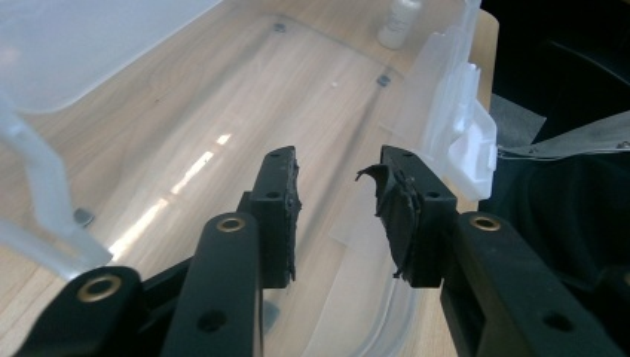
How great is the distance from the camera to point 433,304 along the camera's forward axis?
208 mm

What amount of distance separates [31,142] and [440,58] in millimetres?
210

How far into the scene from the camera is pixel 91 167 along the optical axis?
20.1cm

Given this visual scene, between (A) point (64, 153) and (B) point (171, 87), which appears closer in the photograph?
(A) point (64, 153)

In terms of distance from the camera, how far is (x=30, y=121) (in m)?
0.208

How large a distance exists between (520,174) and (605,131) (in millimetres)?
111

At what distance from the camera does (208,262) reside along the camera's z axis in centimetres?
6.3

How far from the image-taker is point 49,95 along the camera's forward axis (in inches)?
8.72

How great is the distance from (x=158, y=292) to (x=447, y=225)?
0.070 meters

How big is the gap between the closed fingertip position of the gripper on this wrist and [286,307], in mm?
107

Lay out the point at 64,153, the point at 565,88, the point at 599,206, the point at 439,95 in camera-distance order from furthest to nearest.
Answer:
the point at 565,88, the point at 599,206, the point at 64,153, the point at 439,95

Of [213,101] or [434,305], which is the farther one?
[213,101]

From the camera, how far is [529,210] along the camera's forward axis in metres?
0.266

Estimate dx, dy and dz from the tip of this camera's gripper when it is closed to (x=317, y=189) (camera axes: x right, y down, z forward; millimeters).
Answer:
(-8, 6, 123)

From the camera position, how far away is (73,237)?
9.0 centimetres

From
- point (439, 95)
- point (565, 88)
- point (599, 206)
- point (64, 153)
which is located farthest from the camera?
point (565, 88)

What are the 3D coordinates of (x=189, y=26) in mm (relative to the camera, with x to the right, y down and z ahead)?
(-117, -142, 298)

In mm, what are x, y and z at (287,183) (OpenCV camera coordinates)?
(-8, 1, 91)

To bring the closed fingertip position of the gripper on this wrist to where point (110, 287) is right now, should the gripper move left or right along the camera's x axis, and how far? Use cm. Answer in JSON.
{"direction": "left", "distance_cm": 4.7}

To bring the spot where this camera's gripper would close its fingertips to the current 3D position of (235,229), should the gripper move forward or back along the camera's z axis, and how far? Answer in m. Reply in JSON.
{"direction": "back", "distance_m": 0.039}

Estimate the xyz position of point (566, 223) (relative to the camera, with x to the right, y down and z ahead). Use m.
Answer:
(0.189, 0.034, 0.240)

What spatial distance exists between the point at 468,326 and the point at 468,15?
225 mm

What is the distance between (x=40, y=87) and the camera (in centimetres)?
22.4

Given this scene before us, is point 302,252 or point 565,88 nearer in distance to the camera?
point 302,252

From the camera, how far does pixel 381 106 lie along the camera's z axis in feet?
0.994

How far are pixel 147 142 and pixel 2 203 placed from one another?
8.2 cm

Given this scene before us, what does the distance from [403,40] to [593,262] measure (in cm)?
27.2
